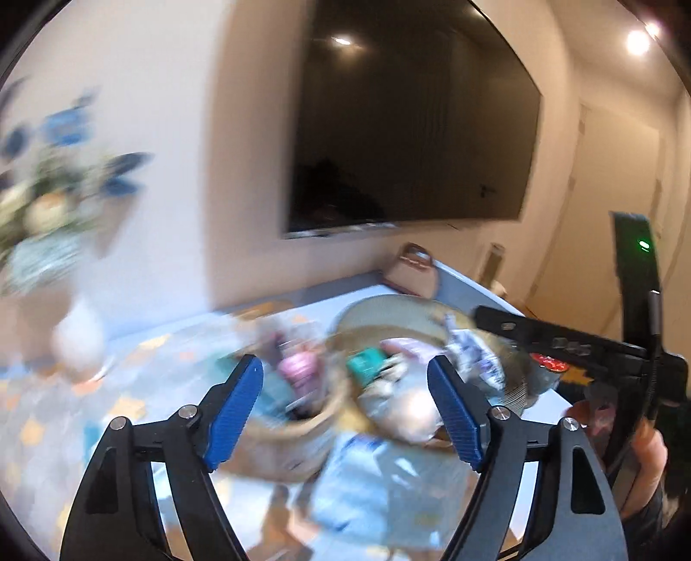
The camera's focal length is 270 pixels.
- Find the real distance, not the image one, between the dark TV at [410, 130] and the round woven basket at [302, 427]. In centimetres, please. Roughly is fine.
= 43
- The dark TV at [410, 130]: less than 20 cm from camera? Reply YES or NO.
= NO
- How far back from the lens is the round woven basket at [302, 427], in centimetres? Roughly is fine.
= 16
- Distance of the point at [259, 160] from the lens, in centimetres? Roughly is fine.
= 36
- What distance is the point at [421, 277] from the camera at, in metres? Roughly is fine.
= 0.53
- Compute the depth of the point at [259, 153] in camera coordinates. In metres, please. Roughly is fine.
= 0.35
